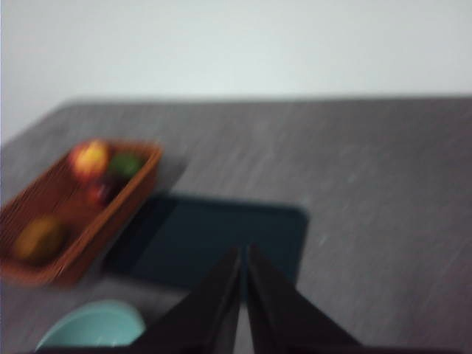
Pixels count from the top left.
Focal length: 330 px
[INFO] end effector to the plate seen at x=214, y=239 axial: 30.6cm
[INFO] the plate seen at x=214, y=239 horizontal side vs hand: left
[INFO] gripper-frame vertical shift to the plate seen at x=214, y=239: 18.4cm down
